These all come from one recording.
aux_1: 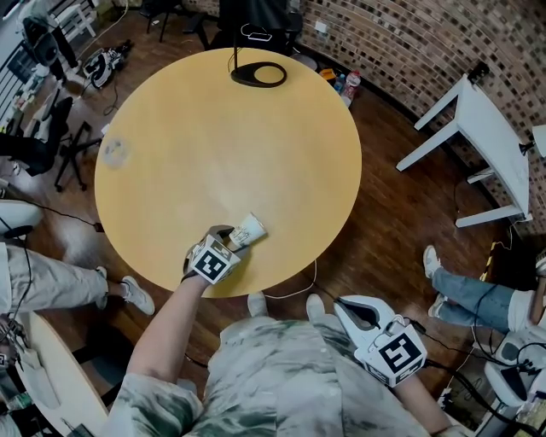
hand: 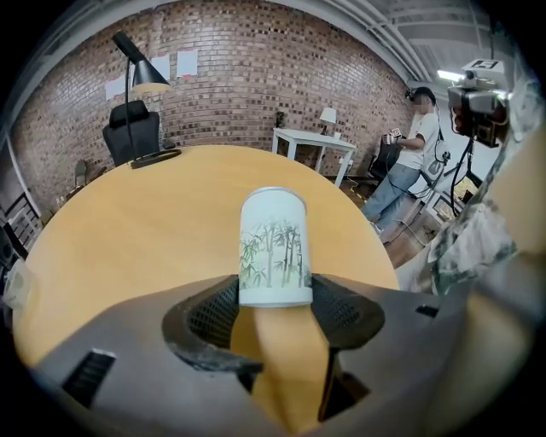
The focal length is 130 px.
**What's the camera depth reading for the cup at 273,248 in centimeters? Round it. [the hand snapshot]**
8 cm.

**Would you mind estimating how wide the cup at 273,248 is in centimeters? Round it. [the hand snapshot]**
5 cm.

